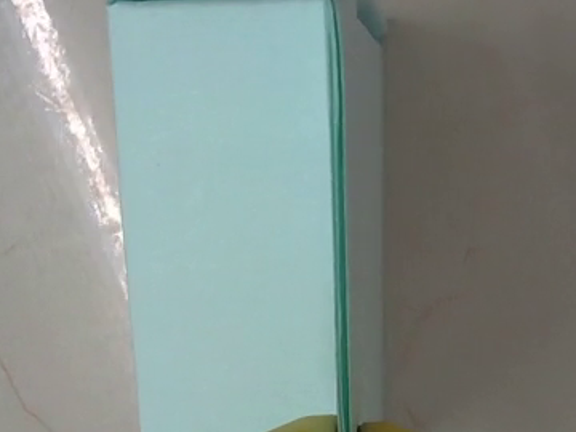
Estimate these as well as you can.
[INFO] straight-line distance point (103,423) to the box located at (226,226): 15.9 centimeters.
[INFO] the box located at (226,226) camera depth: 11.2 centimeters.
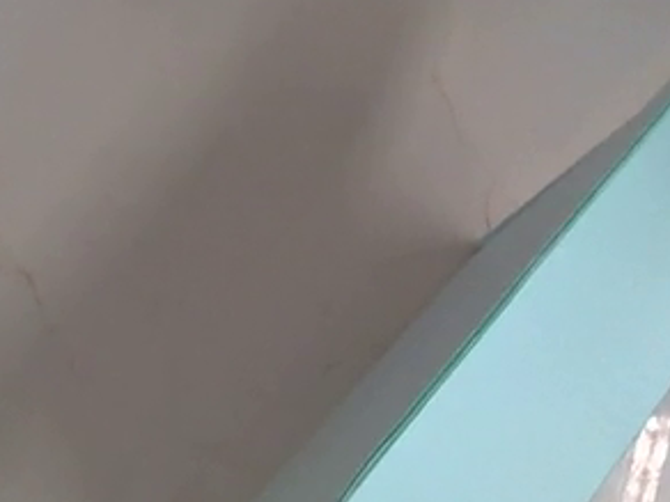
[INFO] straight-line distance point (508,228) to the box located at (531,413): 11.9 centimeters.
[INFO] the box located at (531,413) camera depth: 17.8 centimeters.
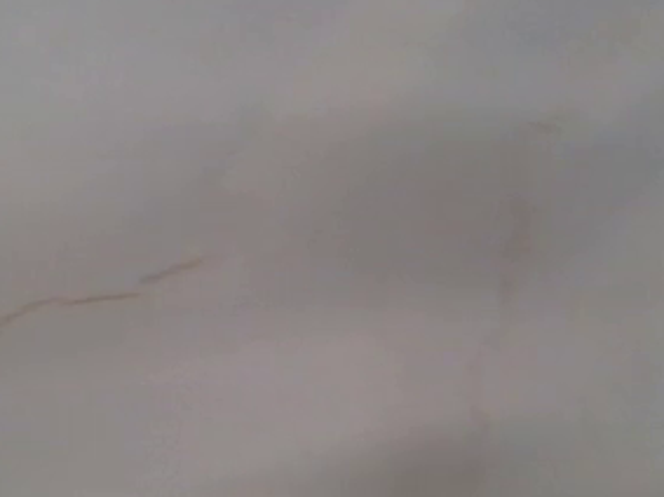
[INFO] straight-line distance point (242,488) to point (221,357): 4.2 centimeters.
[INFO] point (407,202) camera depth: 35.2 centimeters.
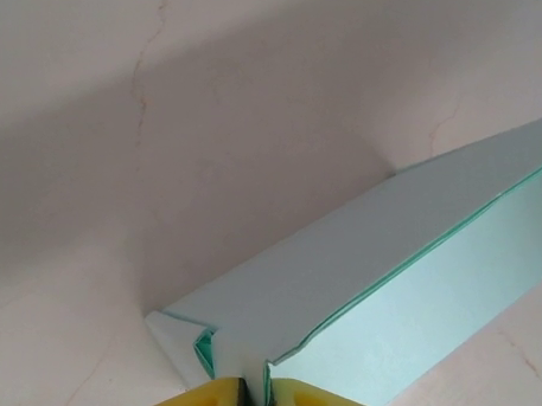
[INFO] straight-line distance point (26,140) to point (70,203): 3.3 centimeters.
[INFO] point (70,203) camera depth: 19.9 centimeters.
